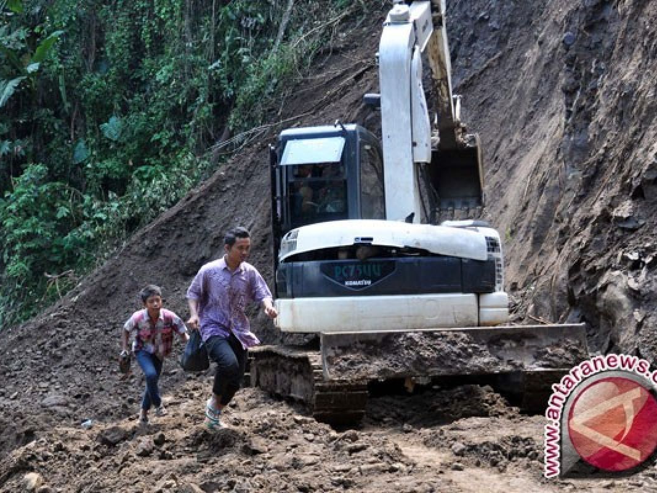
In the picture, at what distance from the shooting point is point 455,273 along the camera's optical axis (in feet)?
35.3

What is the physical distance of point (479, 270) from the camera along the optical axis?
427 inches

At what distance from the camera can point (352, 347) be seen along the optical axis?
397 inches

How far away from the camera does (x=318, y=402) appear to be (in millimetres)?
10054

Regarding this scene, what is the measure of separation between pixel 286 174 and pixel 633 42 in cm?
441

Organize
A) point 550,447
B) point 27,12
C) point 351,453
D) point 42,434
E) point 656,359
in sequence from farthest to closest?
point 27,12 → point 42,434 → point 656,359 → point 351,453 → point 550,447

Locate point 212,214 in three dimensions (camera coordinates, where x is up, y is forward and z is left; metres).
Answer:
(0.55, 20.87, 2.02)

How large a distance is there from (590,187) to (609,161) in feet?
1.34

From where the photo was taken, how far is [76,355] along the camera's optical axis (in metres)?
18.3

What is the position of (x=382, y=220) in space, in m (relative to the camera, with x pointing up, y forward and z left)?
(0.24, 11.33, -0.51)

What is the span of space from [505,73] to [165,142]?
7731mm

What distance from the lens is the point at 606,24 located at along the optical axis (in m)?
14.8

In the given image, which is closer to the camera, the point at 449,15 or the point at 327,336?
the point at 327,336

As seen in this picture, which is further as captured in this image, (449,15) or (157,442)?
(449,15)

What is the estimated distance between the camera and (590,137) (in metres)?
14.0

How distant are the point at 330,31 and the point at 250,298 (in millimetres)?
14542

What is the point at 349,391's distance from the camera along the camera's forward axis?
32.9 ft

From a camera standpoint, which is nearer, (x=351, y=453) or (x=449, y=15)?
(x=351, y=453)

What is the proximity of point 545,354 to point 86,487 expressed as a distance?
13.1 ft

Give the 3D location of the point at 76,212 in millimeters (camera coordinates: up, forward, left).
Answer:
(678, 24205, 5099)

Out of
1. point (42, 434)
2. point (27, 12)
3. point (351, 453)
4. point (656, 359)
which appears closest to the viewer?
point (351, 453)

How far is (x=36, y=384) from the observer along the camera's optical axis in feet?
58.0

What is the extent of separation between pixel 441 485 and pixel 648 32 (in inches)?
294
